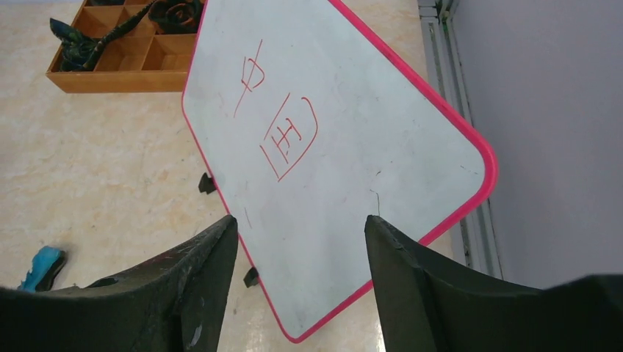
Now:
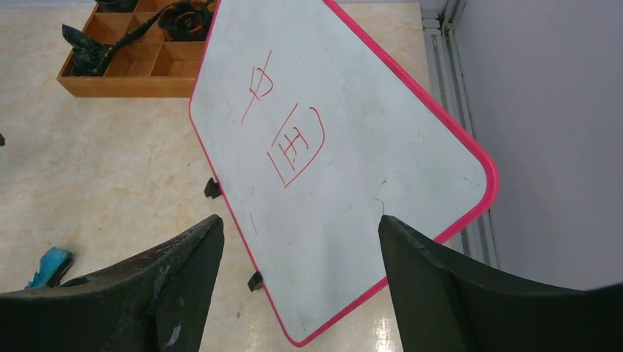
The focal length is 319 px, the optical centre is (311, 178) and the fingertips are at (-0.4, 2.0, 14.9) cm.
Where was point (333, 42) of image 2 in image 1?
[325, 28]
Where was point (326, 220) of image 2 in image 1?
[320, 213]
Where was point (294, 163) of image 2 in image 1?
[287, 155]
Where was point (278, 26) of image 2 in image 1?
[269, 15]
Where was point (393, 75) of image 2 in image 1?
[387, 62]
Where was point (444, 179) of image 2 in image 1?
[441, 169]
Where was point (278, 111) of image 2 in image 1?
[270, 103]
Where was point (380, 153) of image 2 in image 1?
[375, 143]
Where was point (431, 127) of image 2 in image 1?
[427, 115]
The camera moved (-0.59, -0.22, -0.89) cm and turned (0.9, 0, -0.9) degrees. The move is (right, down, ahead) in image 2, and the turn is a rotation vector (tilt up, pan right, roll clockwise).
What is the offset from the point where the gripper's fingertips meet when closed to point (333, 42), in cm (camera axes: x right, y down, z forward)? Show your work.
In image 1: (325, 28)
Lens distortion: small
With the camera's turn undone = (325, 28) rotated by (-0.9, 0, 0.9) degrees = (327, 34)
Shift in y = 34 - 42 = -8 px, too small to triangulate
Depth ~ 27.5 cm
Right of the camera = (x - centre x) * depth / focal length = (333 - 311) * 27.5 / 319 = 1.9 cm
Down from the camera = (y - centre y) * depth / focal length = (42 - 178) * 27.5 / 319 = -11.7 cm
From the fingertips = (right, down, depth) - fingertips = (1.9, -11.7, 27.5) - (-0.4, 2.0, 14.9) = (2.3, -13.7, 12.6) cm
Between the fingers? no
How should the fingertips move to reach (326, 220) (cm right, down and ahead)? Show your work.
In image 1: (320, 213)
Lens distortion: small
With the camera's turn undone = (320, 213) rotated by (-0.9, 0, 0.9) degrees = (319, 218)
Shift in x = 319 - 326 = -7 px, too small to triangulate
Depth ~ 29.9 cm
Right of the camera = (x - centre x) * depth / focal length = (326 - 311) * 29.9 / 319 = 1.4 cm
Down from the camera = (y - centre y) * depth / focal length = (220 - 178) * 29.9 / 319 = 3.9 cm
From the fingertips = (right, down, depth) - fingertips = (1.4, 3.9, 29.9) - (-0.4, 2.0, 14.9) = (1.8, 1.9, 15.0) cm
Between the fingers? no
